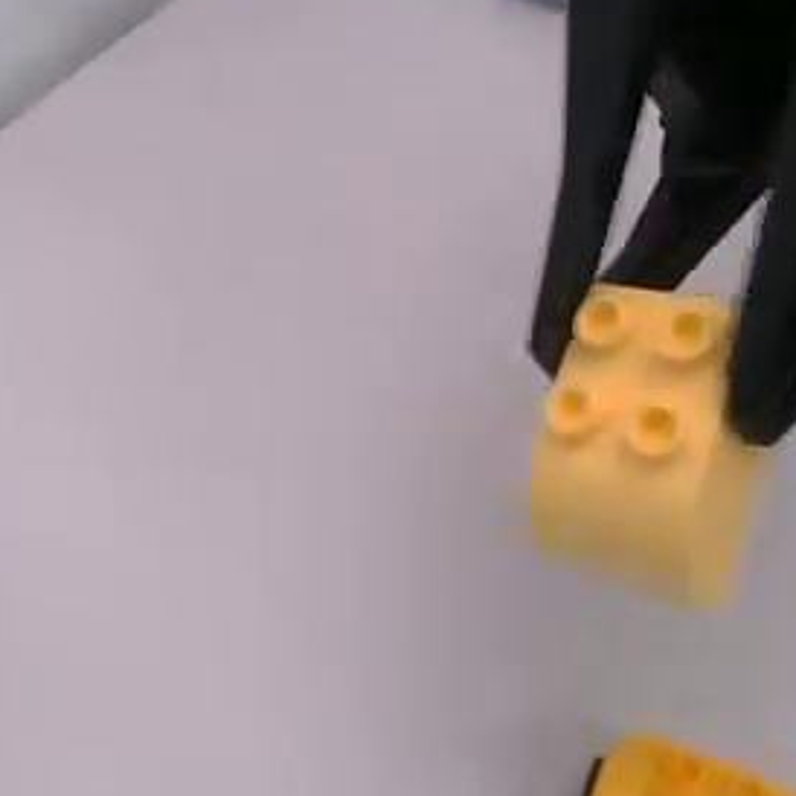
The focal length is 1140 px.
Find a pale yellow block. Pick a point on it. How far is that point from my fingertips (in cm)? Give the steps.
Where the fingertips would meet: pixel (283, 762), depth: about 9.5 cm
Pale yellow block: pixel (643, 492), depth: about 17.5 cm
Ahead = object depth - fingertip depth = 17.5 - 9.5 = 8.0 cm
Right of the fingertips: about 5.6 cm
Down from the fingertips: about -1.3 cm
Straight-line distance = sqrt(ahead^2 + right^2 + down^2) = sqrt(8.0^2 + 5.6^2 + (-1.3)^2) = 9.9 cm
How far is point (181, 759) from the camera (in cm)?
33.3
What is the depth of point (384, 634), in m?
0.352
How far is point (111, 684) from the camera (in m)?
0.352
